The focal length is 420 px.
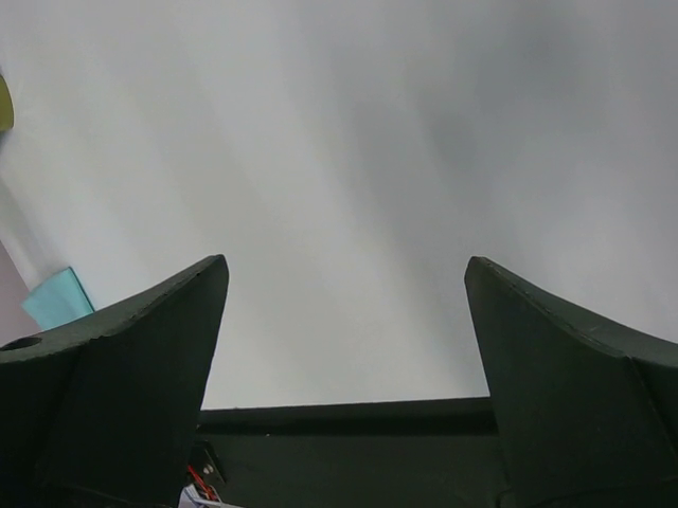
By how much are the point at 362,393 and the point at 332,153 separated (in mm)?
201

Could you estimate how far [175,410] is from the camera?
107 mm

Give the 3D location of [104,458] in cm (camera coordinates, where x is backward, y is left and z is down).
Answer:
(-7.9, 4.6, 3.9)

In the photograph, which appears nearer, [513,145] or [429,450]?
[513,145]

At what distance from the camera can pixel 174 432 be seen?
4.19 inches

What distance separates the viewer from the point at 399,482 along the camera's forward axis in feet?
1.194

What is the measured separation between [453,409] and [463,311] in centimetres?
8.2

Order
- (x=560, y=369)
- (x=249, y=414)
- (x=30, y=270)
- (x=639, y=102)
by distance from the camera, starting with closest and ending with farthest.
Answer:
(x=560, y=369) < (x=639, y=102) < (x=249, y=414) < (x=30, y=270)

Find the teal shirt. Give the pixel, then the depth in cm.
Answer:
[58, 295], 60.6 cm

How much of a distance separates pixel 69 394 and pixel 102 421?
12 mm

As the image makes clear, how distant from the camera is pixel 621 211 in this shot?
0.223 meters

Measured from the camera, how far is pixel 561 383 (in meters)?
0.082

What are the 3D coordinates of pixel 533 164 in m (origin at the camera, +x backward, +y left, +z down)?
(-0.238, -0.109, -0.053)

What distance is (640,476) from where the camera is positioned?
61 millimetres

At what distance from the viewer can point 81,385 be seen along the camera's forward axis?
0.235 feet

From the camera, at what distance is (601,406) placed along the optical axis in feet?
0.228

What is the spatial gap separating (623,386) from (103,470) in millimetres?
93

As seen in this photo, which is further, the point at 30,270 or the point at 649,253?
the point at 30,270
